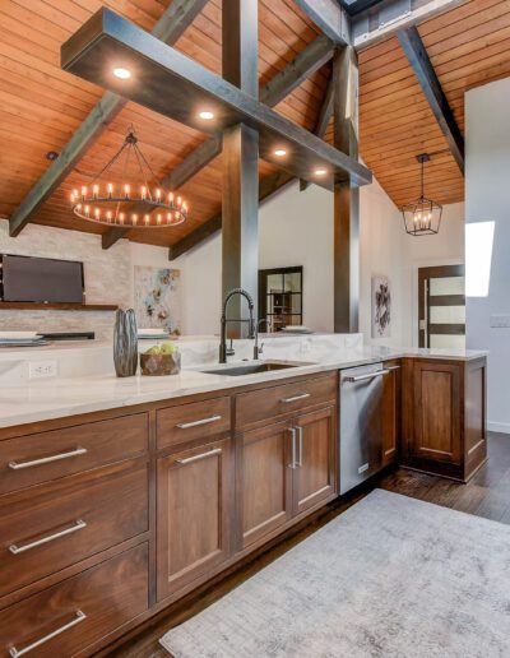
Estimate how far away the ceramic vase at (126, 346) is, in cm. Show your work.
Opposite edges: (125, 309), (125, 377)
Physical size ~ 33.2 cm
Apparent size = 377 - 309 = 68 px
Focal length ~ 420 px
Distance = focal length * physical size / apparent size = 420 * 33.2 / 68 = 205.1 cm
